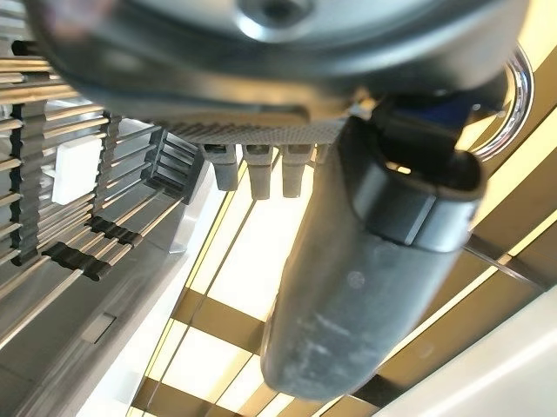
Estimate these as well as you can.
Query: farther from camera: the spot at (201,209) than the spot at (335,383)?
Result: Yes
Query: Which of these two is further from the camera: the spot at (274,387), the spot at (21,135)? Answer in a sentence.
Result: The farther one is the spot at (21,135).
Query: So how far away from us is the spot at (280,361) in this picture (inches)? Tell me briefly.
Result: Around 2.9 in.
Query: camera to the spot at (73,352) longer than camera to the spot at (283,343)?
Result: Yes
Query: The spot at (280,361) to the spot at (201,209), how far (inches)? Answer in a sentence.
Result: I get 18.6 in.
